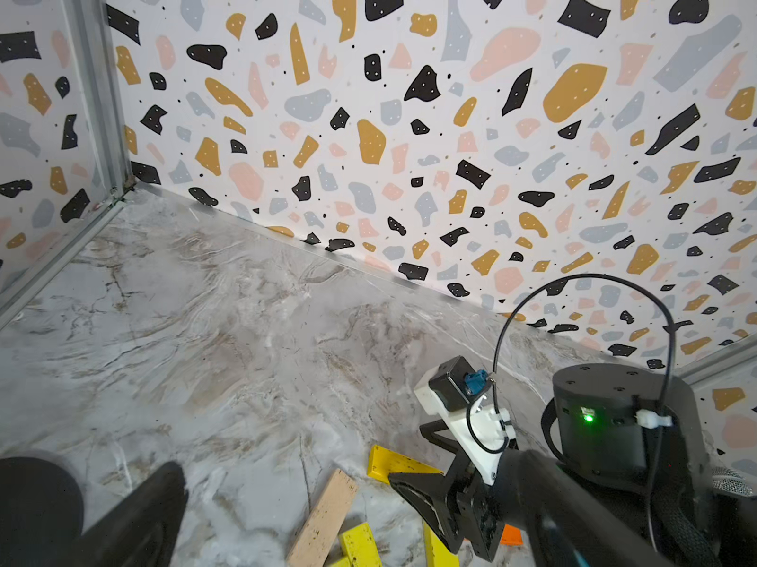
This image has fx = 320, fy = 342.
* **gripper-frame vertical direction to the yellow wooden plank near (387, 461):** down
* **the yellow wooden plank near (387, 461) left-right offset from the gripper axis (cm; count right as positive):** +5.5
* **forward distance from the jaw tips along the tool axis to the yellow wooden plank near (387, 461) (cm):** 18.1
